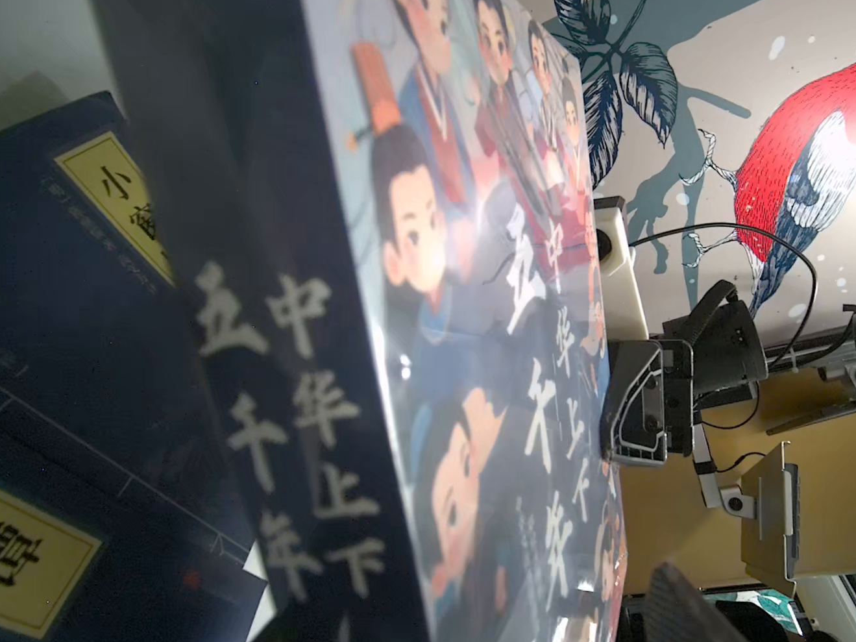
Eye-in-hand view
What direction, left or right, puts the gripper in line with the colourful cartoon book at 354,100? Tell me briefly.
Answer: Left for the colourful cartoon book at 354,100.
So how far away from us is the colourful cartoon book at 354,100 in this picture? Tell me briefly.
Answer: Around 0.058 metres.
To get the colourful cartoon book at 354,100 straight ahead of the gripper, up or down in its camera view? Tell me briefly.
Answer: Up, as the camera sees it.
